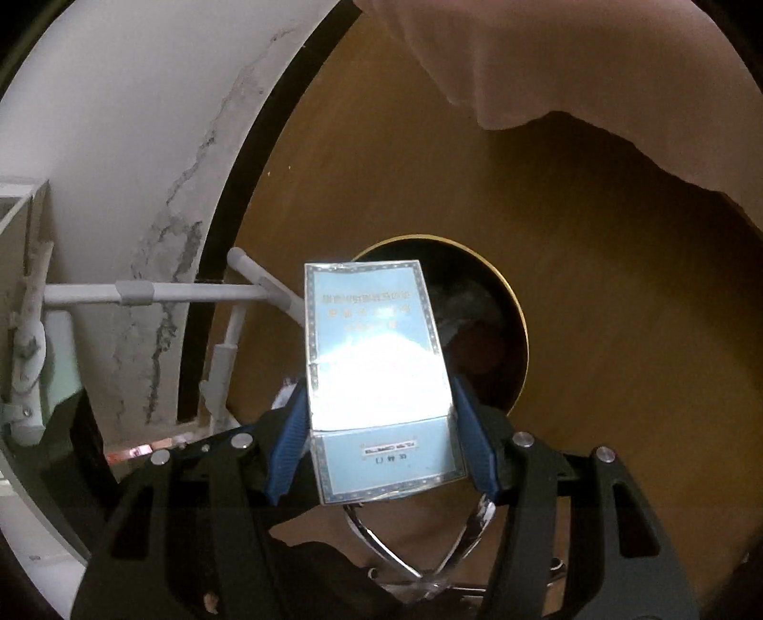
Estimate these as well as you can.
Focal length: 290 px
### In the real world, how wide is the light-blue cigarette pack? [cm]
5.7

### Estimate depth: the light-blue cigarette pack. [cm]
11.7

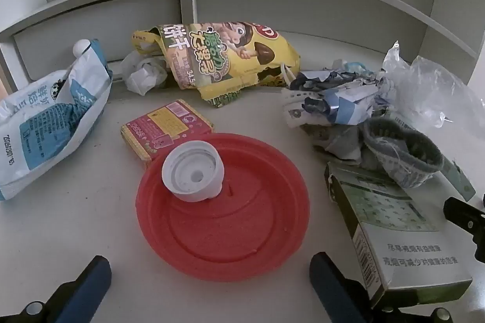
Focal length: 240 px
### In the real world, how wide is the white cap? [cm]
3.2

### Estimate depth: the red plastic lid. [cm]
13.3

